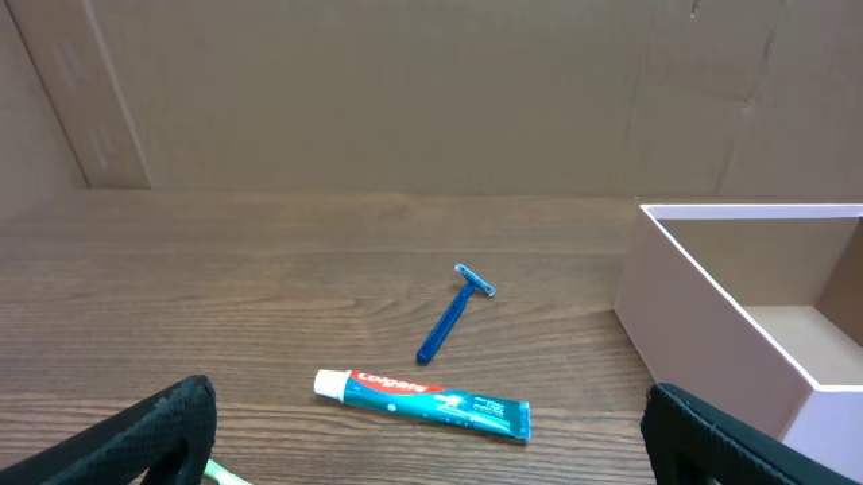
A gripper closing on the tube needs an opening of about 2.0cm.
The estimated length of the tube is 14.4cm.
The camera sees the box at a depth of 23.2cm.
